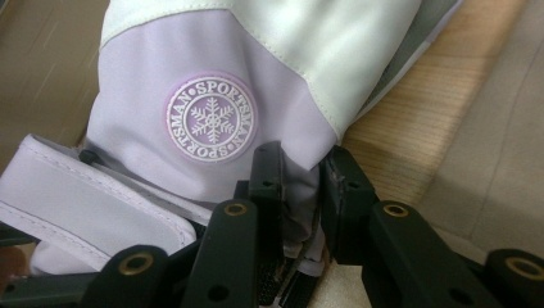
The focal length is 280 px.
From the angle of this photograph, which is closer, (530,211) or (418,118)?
(530,211)

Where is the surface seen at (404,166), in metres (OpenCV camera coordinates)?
(0.055, 0.005, 0.115)

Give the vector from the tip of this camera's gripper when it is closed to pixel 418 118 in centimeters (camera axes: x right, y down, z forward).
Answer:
(5.4, -2.1, 0.5)

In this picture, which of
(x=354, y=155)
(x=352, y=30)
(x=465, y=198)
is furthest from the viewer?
(x=354, y=155)

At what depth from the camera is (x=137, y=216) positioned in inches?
3.60

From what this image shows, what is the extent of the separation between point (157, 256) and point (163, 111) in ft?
0.150

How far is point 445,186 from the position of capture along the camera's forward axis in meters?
0.107

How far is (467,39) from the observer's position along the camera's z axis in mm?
118

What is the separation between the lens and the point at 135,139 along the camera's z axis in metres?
0.091

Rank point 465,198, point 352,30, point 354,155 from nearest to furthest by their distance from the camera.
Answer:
point 352,30
point 465,198
point 354,155

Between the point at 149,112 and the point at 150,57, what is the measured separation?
17 mm

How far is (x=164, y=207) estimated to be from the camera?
0.091 meters

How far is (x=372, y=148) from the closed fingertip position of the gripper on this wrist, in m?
0.038

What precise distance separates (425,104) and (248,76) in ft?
0.261

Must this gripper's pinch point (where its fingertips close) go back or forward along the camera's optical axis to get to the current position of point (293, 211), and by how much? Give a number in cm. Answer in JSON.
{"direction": "back", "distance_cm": 2.0}

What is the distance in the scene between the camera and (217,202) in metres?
0.095

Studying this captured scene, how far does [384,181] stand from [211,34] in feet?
0.288

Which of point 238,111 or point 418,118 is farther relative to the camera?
point 418,118

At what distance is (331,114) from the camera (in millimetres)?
87

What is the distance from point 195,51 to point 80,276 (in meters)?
0.086

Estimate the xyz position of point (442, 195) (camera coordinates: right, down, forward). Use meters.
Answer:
(0.066, 0.016, 0.107)

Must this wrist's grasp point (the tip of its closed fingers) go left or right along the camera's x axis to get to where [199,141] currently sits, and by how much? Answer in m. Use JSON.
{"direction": "left", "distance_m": 0.032}

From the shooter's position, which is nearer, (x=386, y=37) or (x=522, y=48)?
(x=386, y=37)

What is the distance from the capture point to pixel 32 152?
9.3 cm

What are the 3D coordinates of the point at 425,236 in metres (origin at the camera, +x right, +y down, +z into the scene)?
(0.033, 0.018, 0.060)

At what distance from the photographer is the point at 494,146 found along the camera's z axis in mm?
103
